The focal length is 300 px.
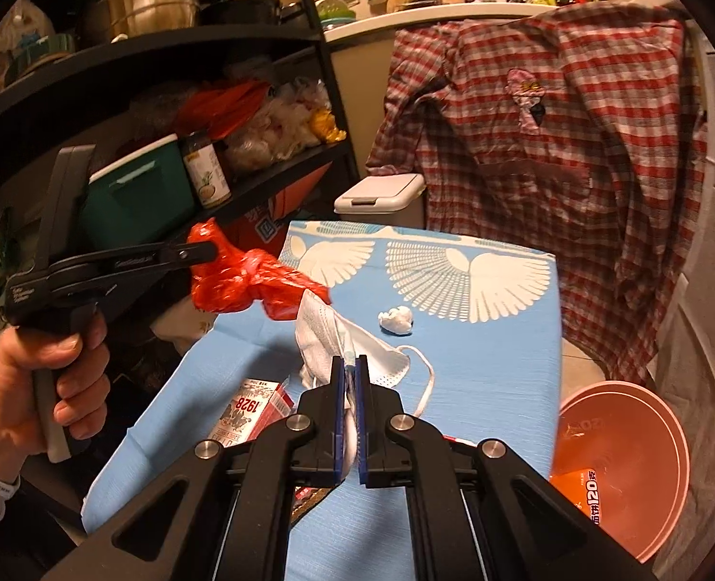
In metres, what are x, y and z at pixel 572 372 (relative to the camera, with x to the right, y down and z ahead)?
(0.527, 0.197, 0.562)

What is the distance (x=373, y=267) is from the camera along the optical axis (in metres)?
0.48

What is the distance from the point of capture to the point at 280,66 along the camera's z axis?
2.398 ft

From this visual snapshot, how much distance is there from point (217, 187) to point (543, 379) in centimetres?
58.4

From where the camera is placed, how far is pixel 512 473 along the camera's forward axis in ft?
0.17

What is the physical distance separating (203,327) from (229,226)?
0.23 m

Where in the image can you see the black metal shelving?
[171, 61]

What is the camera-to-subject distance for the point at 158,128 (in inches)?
17.74

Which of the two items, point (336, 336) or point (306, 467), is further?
point (336, 336)

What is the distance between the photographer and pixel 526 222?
25.14 inches

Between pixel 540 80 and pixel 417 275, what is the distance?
49.2cm

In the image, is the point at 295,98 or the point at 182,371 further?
the point at 295,98

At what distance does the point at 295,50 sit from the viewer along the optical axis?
675mm

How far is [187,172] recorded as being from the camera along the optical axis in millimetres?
452

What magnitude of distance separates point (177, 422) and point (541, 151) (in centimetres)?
80.2

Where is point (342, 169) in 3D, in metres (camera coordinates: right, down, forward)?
(-0.045, -0.381, 0.873)

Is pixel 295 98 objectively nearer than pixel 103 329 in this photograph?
No

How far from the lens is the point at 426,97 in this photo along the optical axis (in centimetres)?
60.5
